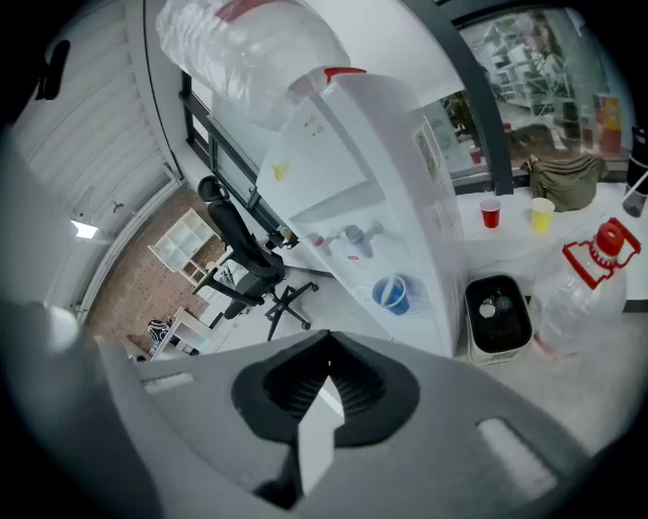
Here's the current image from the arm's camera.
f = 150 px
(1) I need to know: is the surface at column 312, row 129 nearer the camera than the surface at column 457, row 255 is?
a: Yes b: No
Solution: a
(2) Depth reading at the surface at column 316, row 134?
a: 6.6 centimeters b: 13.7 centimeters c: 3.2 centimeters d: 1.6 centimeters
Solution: b
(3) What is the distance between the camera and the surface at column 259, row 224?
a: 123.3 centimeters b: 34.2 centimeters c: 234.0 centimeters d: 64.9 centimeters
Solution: c
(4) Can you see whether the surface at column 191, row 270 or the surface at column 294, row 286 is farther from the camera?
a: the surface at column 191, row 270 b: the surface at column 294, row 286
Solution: a
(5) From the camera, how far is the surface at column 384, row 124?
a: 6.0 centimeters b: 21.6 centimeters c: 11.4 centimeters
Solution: c
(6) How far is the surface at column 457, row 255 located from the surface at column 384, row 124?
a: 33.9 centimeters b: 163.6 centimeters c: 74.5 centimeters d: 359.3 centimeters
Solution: a
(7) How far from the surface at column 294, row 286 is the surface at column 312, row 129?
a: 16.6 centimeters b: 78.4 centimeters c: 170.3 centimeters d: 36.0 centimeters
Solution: c
